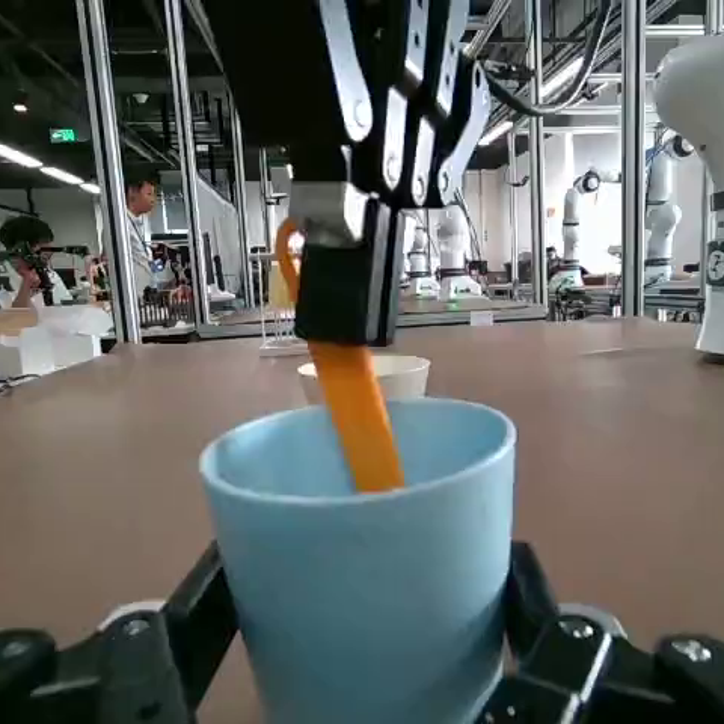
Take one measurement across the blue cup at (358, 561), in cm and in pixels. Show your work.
Real size ~ 5.7 cm
Edges: (225, 561), (509, 561)
Size in pixels = 509 - 225 = 284 px
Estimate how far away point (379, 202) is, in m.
0.137
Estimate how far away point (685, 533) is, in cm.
27.4
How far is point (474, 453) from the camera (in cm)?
15.0
